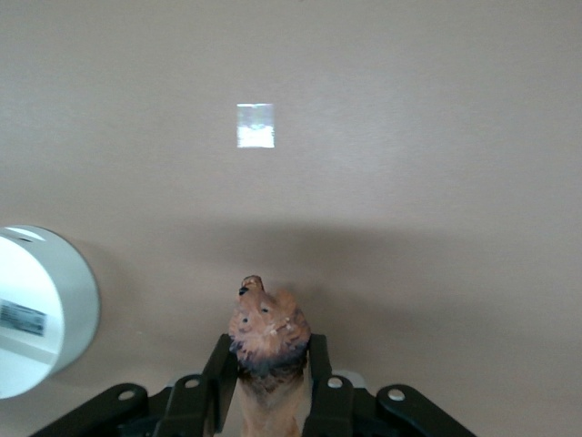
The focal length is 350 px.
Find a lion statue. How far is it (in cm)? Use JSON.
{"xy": [265, 322], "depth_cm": 13.9}
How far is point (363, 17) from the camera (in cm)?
22.9
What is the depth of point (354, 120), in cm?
23.7
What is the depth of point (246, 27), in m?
0.236
